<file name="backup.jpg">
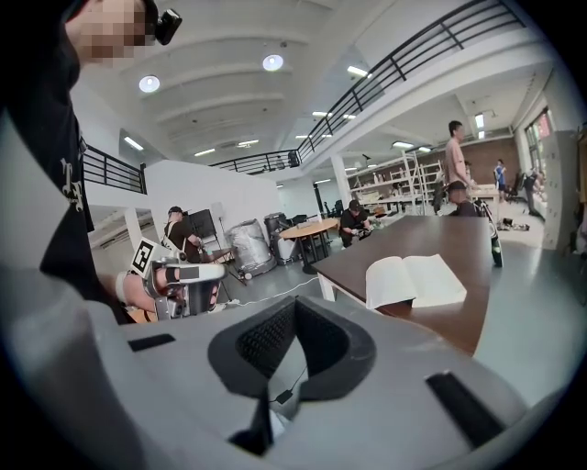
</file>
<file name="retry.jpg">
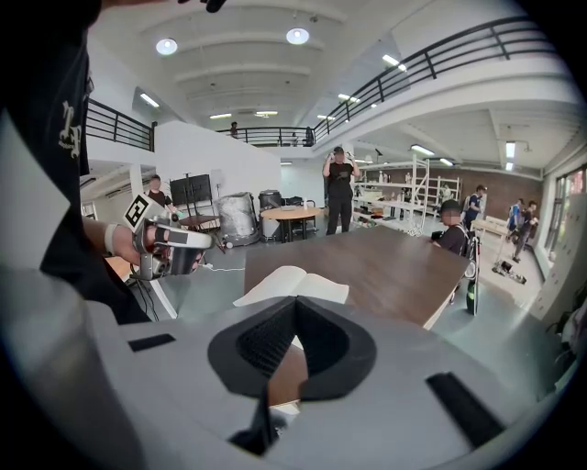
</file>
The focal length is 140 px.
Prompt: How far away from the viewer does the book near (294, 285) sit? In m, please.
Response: ~0.49 metres

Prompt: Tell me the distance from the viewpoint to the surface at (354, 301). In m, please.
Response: ~0.43 metres

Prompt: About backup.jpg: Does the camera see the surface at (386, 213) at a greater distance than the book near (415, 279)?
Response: Yes

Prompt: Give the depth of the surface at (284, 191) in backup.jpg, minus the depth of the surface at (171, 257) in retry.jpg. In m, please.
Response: 6.65 metres

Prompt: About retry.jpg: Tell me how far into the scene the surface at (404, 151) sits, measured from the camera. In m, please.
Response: ~3.96 metres

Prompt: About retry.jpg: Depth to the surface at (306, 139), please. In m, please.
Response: ~5.67 metres

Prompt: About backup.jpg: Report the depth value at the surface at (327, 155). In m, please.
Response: ~4.06 metres

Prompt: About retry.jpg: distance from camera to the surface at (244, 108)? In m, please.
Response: ~5.83 metres

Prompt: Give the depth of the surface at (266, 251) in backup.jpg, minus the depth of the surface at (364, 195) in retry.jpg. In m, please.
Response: -0.65 metres

